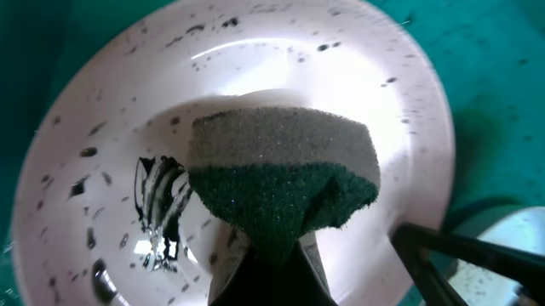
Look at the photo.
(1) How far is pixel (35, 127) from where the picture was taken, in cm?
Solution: 9.5 centimetres
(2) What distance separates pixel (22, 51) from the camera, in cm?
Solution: 9.0 centimetres
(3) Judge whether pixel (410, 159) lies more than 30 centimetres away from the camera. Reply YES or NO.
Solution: NO
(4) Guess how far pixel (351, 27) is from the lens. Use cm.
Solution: 10.9 centimetres
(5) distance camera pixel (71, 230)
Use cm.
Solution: 9.9 centimetres
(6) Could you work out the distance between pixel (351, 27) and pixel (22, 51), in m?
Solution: 0.116 metres
